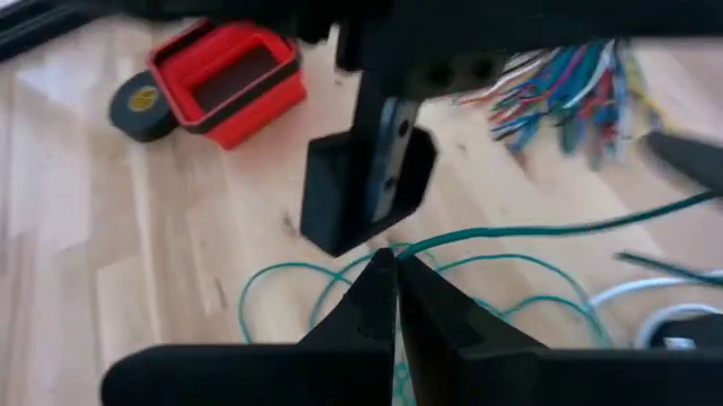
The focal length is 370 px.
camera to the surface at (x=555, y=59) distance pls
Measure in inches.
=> ~11.6 in
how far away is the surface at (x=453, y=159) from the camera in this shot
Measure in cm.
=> ~29.1 cm
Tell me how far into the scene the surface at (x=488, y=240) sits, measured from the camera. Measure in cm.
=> ~26.1 cm
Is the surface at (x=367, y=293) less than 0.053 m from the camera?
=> no
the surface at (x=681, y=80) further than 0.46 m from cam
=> no
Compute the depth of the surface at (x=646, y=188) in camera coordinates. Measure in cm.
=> ~25.5 cm
